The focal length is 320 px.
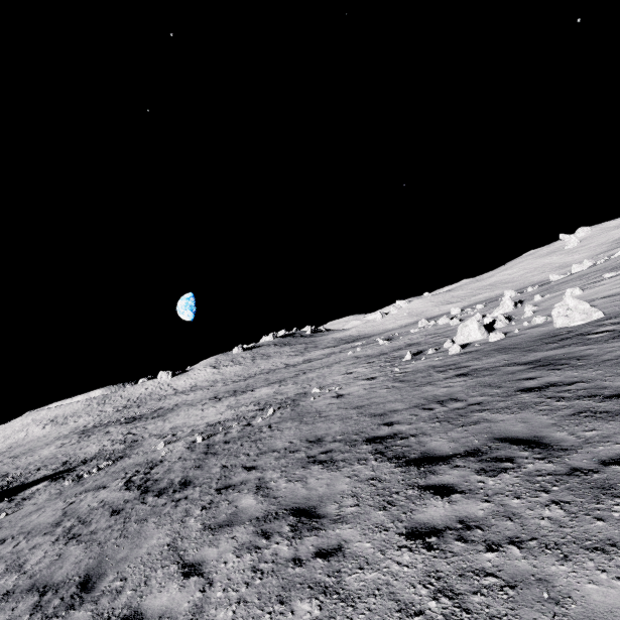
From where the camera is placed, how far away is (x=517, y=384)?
352 inches

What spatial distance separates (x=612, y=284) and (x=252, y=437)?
77.9ft

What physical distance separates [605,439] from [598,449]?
36 cm

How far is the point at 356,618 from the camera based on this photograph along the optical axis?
130 inches

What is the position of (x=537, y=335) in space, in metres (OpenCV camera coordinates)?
(10.29, 1.19, 14.69)

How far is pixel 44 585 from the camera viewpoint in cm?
624

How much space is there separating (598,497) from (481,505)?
51.1 inches

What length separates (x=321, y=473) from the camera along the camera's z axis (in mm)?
7266

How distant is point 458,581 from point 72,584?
682cm

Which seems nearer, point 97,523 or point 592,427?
point 592,427

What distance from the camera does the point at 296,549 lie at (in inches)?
187

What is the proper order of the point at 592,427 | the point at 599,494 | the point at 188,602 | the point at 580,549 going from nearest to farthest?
the point at 580,549 < the point at 599,494 < the point at 188,602 < the point at 592,427

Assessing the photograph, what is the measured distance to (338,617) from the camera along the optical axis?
3379 millimetres

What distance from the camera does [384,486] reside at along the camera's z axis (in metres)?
5.77

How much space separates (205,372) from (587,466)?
81.6 metres

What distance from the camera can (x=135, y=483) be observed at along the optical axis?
11986 millimetres

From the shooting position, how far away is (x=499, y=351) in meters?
14.1

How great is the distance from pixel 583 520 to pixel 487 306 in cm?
4009

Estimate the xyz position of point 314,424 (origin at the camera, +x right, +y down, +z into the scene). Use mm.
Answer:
(137, 4262, 11894)

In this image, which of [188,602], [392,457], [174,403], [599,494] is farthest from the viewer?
[174,403]

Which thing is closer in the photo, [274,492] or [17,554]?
[274,492]

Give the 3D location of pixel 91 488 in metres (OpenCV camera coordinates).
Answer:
(-9.45, 7.74, 13.90)

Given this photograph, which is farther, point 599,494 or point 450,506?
point 450,506
